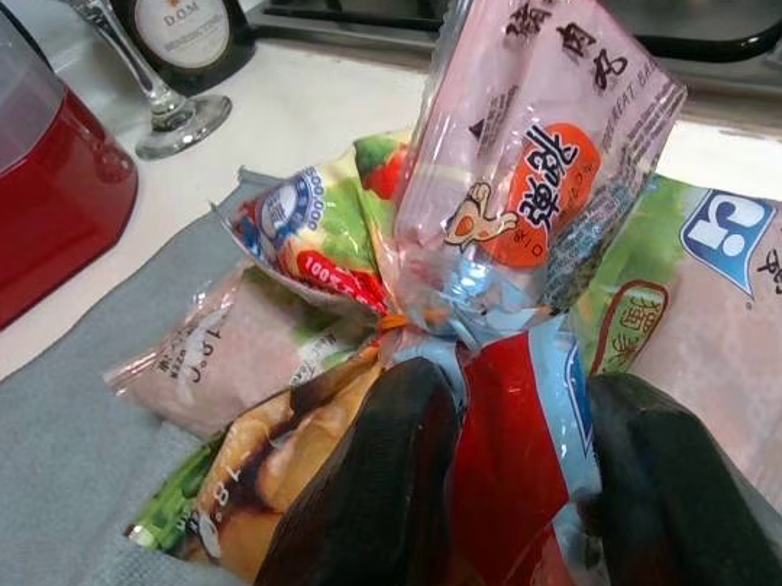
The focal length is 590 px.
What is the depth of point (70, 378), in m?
0.230
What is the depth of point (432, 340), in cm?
10.7
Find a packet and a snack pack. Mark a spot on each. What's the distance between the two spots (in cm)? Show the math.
Packet: pixel (252, 340), depth ≈ 14.6 cm
Snack pack: pixel (548, 116), depth ≈ 10.9 cm
Gap across the image ≈ 8.0 cm
Depth gap = 14.6 − 10.9 = 3.7 cm
Straight-line distance = √(gap across the image² + depth gap²) = √(8.0² + 3.7²) = 8.8 cm
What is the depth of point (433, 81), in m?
0.115
